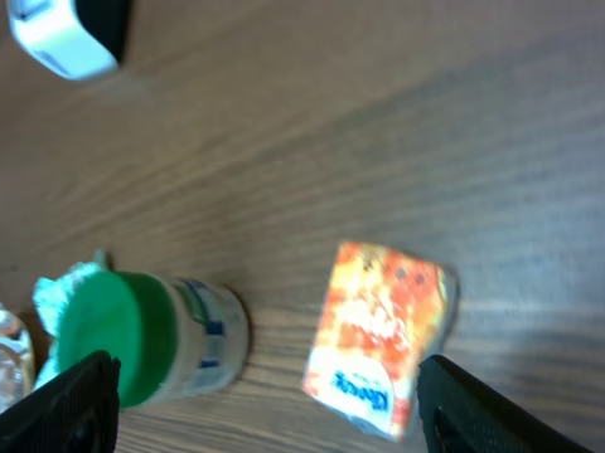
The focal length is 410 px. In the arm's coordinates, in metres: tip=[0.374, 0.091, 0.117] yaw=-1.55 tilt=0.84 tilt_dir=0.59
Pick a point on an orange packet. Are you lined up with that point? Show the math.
Orange packet: at (376, 334)
Spot straight below the gripper: (394, 355)
Error right in the image ~ -0.008 m
Error up in the image ~ 0.009 m
Image right, in the arm's axes = (cos(yaw), sin(yaw)) = (cos(-1.55), sin(-1.55)) = (0.021, -1.000)
Image up, in the arm's axes = (-sin(yaw), cos(yaw)) = (1.000, 0.021)
Move = error right * image right + error up * image up = -0.008 * (0.021, -1.000) + 0.009 * (1.000, 0.021) = (0.009, 0.008) m
Target = tip + move = (0.374, 0.091) + (0.009, 0.008) = (0.383, 0.099) m
Distance to move = sqrt(0.009**2 + 0.008**2) = 0.012 m
Lined up (within 0.02 m)? 0.012 < 0.02, so yes
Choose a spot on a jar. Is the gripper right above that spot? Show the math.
Jar: at (151, 340)
Spot straight below the gripper: (394, 355)
Error right in the image ~ -0.094 m
Error up in the image ~ 0.005 m
Image right, in the arm's axes = (cos(yaw), sin(yaw)) = (cos(-1.55), sin(-1.55)) = (0.021, -1.000)
Image up, in the arm's axes = (-sin(yaw), cos(yaw)) = (1.000, 0.021)
Move = error right * image right + error up * image up = -0.094 * (0.021, -1.000) + 0.005 * (1.000, 0.021) = (0.003, 0.094) m
Target = tip + move = (0.374, 0.091) + (0.003, 0.094) = (0.377, 0.185) m
Distance to move = sqrt(0.003**2 + 0.094**2) = 0.094 m
Lined up (within 0.02 m)? 0.094 >= 0.02, so no
